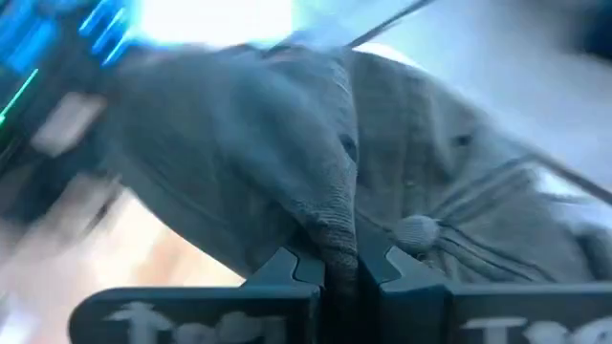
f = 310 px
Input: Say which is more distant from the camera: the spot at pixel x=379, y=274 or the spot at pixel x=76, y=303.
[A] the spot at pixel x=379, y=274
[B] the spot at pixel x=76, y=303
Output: [B] the spot at pixel x=76, y=303
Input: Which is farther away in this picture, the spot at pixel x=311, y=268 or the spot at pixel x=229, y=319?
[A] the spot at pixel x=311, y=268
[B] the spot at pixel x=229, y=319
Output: [A] the spot at pixel x=311, y=268
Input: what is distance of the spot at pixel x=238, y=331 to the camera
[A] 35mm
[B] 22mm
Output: [A] 35mm
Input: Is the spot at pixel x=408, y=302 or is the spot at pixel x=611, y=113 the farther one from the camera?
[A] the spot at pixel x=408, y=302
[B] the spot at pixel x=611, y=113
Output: [B] the spot at pixel x=611, y=113
